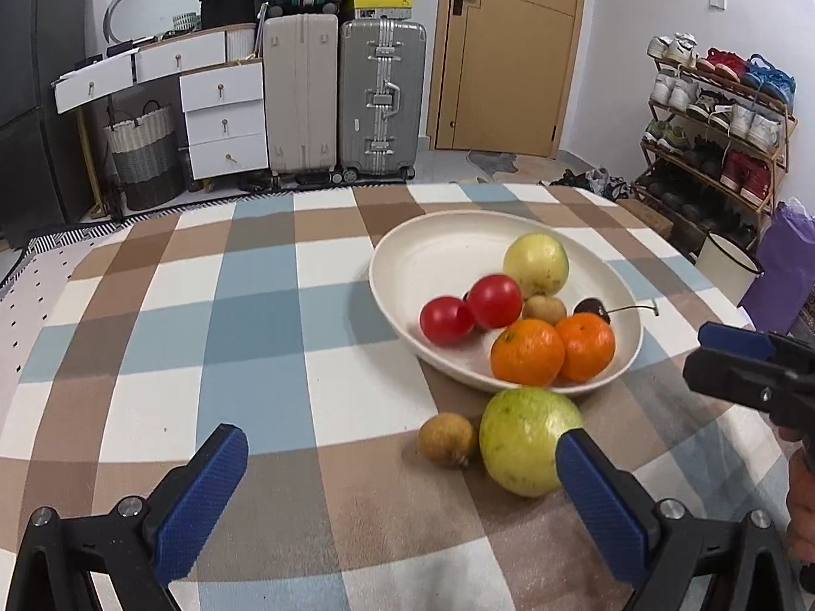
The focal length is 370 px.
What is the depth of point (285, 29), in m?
1.261
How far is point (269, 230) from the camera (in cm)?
38.7
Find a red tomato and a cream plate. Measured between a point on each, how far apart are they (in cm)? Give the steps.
Red tomato: pixel (495, 301), depth ≈ 23.6 cm
Cream plate: pixel (435, 255), depth ≈ 35.3 cm
Difference across the image ≈ 5.9 cm
Depth difference = 35.3 - 23.6 = 11.7 cm
Distance = √(difference across the image² + depth difference²) = √(5.9² + 11.7²) = 13.1 cm
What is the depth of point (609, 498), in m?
0.072
